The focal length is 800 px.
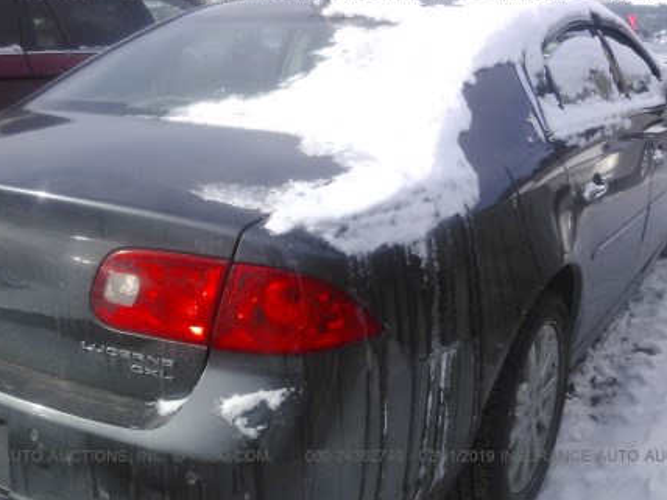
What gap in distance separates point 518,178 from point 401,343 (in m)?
0.75

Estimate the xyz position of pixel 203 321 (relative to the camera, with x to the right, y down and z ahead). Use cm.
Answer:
(-26, 14, 158)

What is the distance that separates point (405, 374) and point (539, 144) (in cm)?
102

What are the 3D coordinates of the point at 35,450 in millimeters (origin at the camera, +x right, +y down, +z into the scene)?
(-653, 440, 1719)

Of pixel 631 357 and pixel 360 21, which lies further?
pixel 631 357

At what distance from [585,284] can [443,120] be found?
3.25ft

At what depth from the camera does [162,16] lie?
612 cm

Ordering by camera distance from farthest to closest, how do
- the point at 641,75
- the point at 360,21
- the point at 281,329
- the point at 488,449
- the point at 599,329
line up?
the point at 641,75
the point at 599,329
the point at 360,21
the point at 488,449
the point at 281,329

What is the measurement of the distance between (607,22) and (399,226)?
2.30 meters

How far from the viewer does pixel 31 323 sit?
5.77 ft

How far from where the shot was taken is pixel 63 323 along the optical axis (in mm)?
1713

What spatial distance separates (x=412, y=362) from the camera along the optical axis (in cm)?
178

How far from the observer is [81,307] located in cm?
168

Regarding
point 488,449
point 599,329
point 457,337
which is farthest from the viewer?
point 599,329

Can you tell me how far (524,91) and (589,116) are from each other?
1.69ft

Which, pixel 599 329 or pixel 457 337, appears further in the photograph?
pixel 599 329

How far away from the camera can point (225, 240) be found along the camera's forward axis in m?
1.58

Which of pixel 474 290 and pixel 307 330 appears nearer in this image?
pixel 307 330

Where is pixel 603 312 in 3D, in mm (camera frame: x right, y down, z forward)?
(1081, 251, 3265)

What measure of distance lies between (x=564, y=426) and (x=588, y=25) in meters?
1.62

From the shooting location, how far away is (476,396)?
206 centimetres

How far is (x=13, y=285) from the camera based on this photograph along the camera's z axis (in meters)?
1.76

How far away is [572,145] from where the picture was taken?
2.65m
